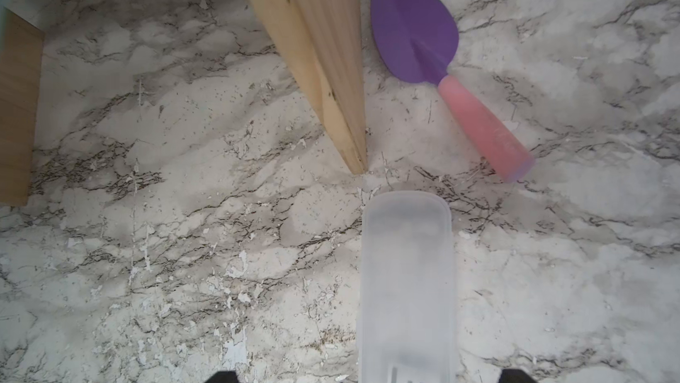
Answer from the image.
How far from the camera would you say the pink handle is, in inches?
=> Looks like 8.3 inches.
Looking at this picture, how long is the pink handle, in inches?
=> About 4.0 inches, I think.
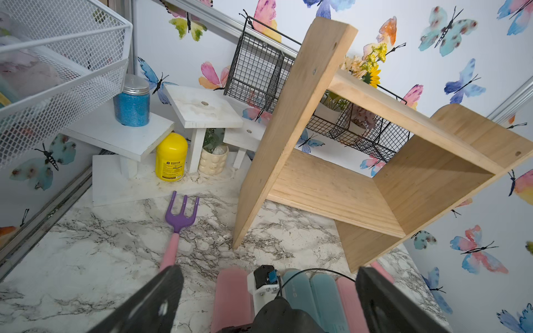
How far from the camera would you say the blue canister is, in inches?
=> Looks like 14.9 inches.
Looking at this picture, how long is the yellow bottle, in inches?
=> About 5.1 inches, I think.
